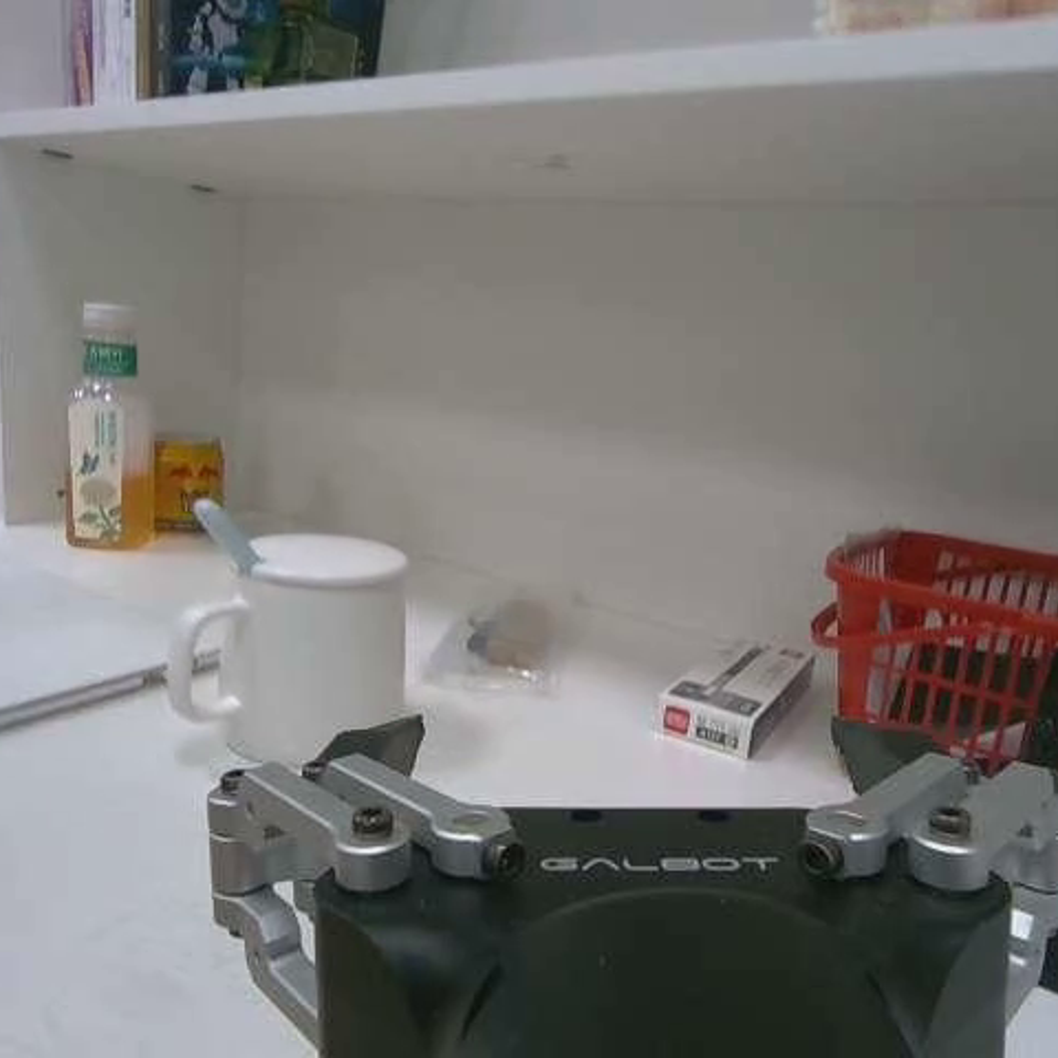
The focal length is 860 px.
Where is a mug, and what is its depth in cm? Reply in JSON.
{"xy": [316, 638], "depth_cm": 40.1}
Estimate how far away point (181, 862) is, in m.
0.329
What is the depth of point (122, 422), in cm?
71.3
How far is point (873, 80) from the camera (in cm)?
34.3
